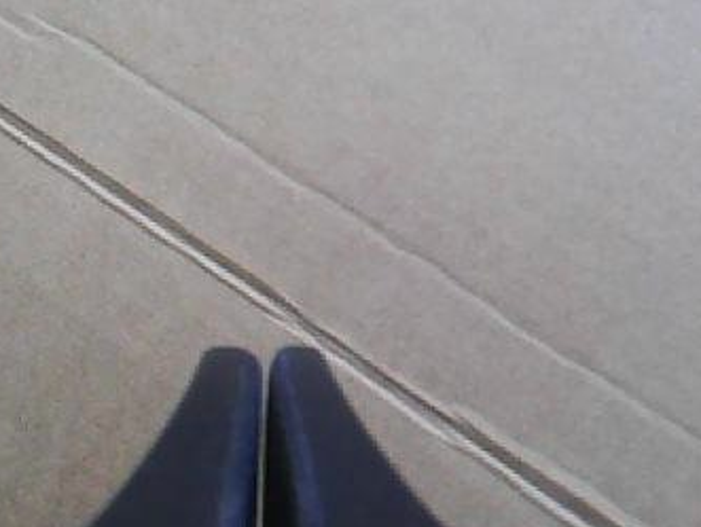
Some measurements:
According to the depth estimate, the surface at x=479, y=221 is 22.8 cm from the camera.
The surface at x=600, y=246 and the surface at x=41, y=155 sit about 12.2 cm from each other.
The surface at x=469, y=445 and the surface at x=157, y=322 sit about 6.8 cm from each other.
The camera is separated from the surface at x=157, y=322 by 21.9 cm.
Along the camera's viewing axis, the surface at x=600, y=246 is 22.8 cm out.
